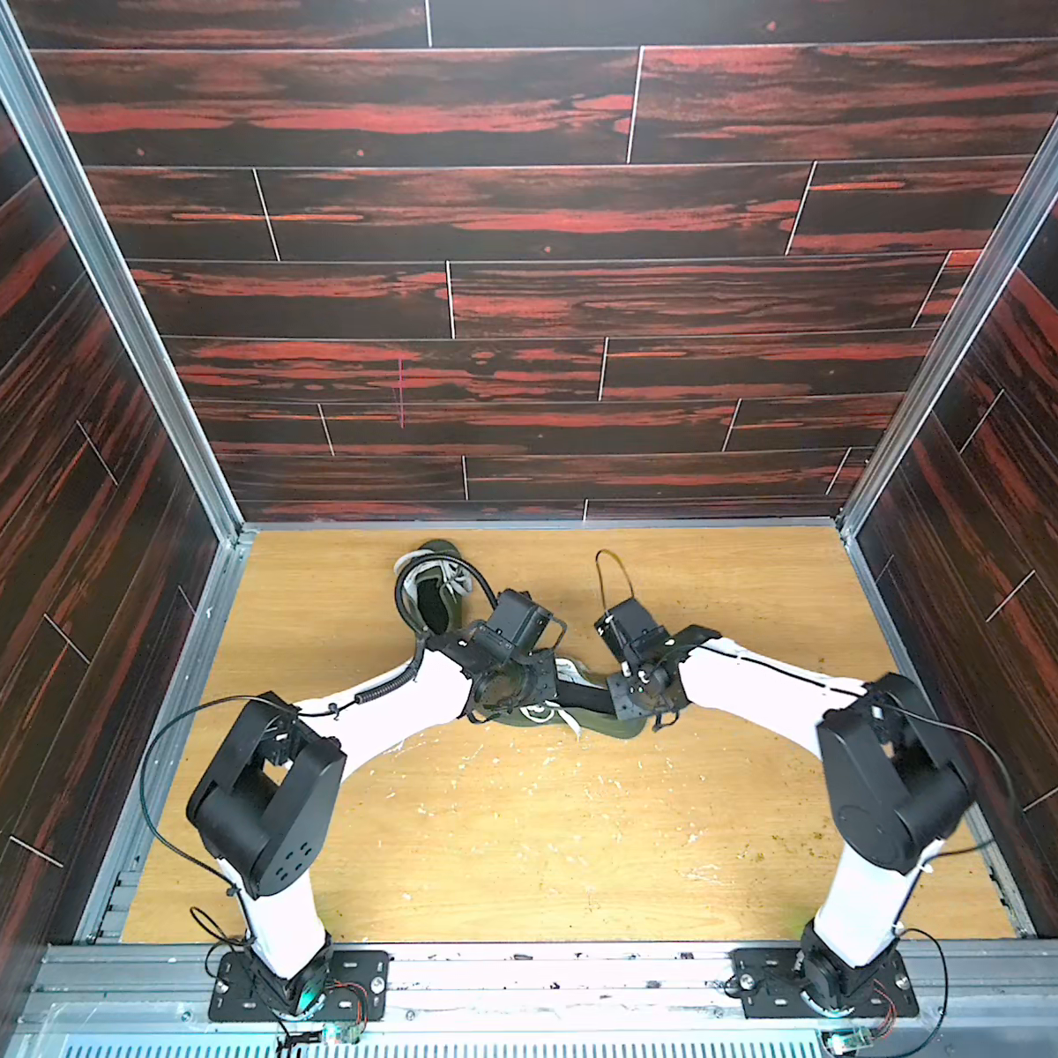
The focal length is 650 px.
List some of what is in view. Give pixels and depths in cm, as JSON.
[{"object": "aluminium front rail", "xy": [681, 985], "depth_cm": 76.5}]
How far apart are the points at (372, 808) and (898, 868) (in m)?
0.639
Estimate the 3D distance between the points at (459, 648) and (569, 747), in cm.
35.1
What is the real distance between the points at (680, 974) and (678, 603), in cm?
55.8
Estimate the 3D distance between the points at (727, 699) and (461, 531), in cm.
70.0
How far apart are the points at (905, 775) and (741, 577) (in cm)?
67.0
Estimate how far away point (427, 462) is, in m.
1.139
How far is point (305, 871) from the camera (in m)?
0.511
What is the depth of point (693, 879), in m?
0.834
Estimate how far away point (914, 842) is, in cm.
48.2
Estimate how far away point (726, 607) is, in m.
1.101
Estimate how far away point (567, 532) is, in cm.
122.7
